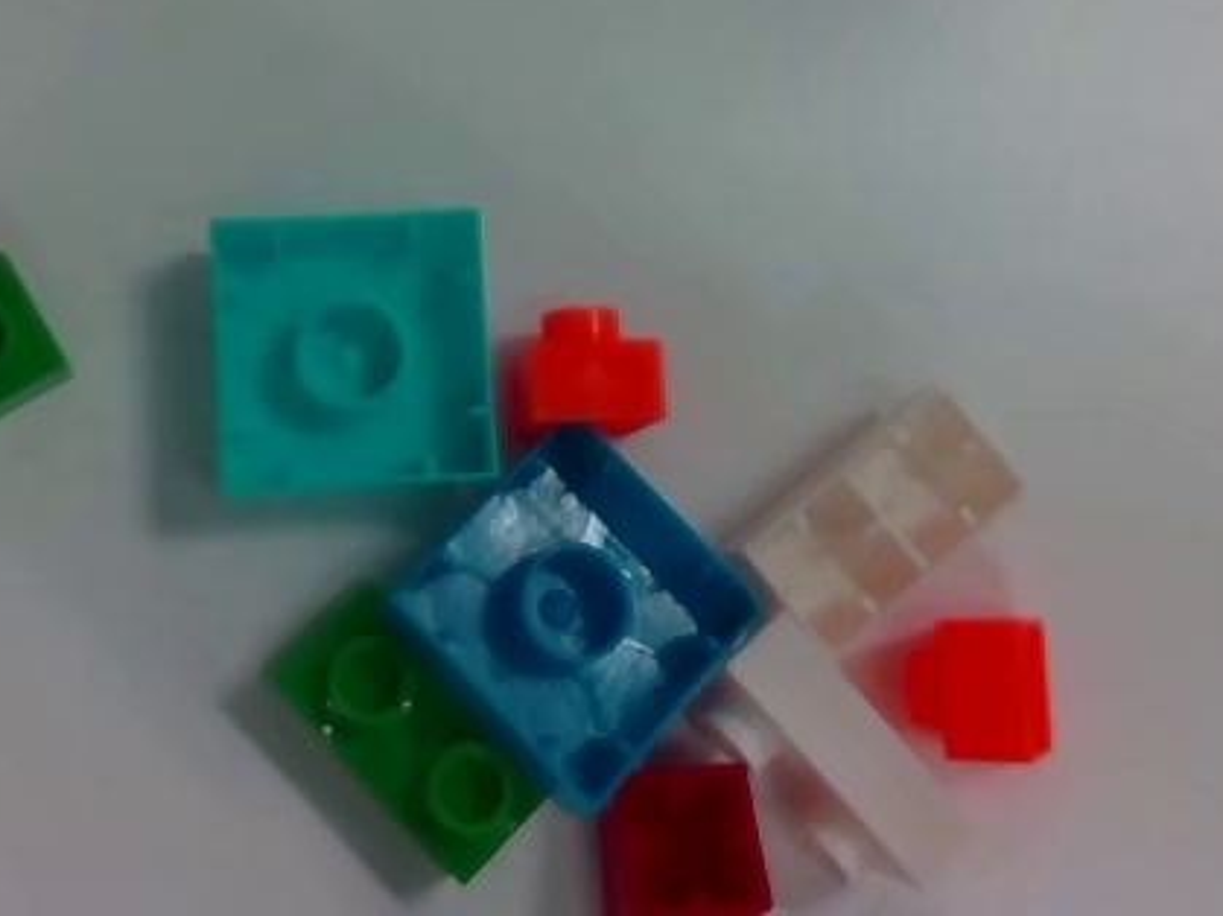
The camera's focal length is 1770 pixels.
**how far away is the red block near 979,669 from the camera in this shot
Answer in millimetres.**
Roughly 204 mm.

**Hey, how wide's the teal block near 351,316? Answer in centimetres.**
It's about 3.1 cm across.

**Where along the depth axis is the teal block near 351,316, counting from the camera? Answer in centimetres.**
20.6 cm from the camera.

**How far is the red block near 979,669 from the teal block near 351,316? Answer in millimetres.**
~82 mm

